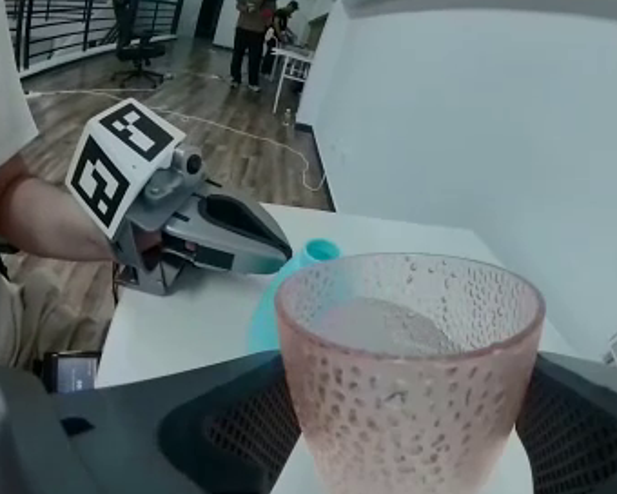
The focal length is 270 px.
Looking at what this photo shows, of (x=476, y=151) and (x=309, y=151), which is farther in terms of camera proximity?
(x=309, y=151)

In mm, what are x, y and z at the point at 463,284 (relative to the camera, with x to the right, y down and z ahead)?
(54, 15, 88)

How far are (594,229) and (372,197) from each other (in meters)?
1.057

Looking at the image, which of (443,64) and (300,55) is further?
(300,55)

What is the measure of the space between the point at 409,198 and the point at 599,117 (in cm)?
71.4

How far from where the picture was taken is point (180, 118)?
2793mm

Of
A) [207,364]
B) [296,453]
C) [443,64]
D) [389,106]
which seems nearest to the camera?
[296,453]

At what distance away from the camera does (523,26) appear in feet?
1.432

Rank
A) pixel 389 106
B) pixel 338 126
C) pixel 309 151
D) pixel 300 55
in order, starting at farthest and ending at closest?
pixel 300 55 > pixel 309 151 > pixel 338 126 > pixel 389 106

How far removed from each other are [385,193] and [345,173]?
67.1 centimetres

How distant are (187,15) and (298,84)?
3401 millimetres

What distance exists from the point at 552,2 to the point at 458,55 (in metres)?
0.394

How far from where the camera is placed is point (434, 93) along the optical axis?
33.47 inches

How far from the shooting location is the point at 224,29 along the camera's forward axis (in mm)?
4830

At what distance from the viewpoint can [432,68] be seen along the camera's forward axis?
87.0 centimetres

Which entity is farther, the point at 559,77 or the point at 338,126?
the point at 338,126

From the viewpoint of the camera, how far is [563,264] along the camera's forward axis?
36.9 centimetres

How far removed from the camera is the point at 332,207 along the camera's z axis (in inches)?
78.96

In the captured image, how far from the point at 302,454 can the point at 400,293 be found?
18.4 centimetres

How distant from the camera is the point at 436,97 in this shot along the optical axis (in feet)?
2.756

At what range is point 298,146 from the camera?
2.846m

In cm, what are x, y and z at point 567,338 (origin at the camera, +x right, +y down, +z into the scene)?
(45.6, 19.1, 34.8)

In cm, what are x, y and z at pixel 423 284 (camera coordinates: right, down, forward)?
(4.2, 1.5, 9.6)
